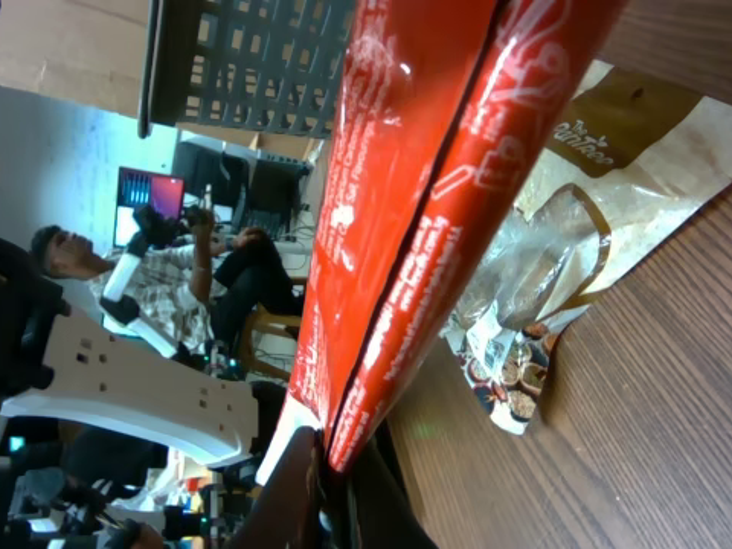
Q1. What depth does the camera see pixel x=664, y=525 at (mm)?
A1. The depth is 245 mm.

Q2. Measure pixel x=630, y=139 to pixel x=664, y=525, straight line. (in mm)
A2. Close to 195 mm.

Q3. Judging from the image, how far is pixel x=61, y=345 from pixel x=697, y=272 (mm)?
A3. I'd say 352 mm.

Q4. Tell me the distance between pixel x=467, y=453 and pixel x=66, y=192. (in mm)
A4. approx 4001 mm

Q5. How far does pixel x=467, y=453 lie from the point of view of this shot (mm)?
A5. Depth: 390 mm.

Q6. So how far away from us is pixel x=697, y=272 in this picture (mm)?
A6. Depth: 248 mm.

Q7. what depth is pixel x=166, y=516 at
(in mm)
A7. 1427 mm or so.

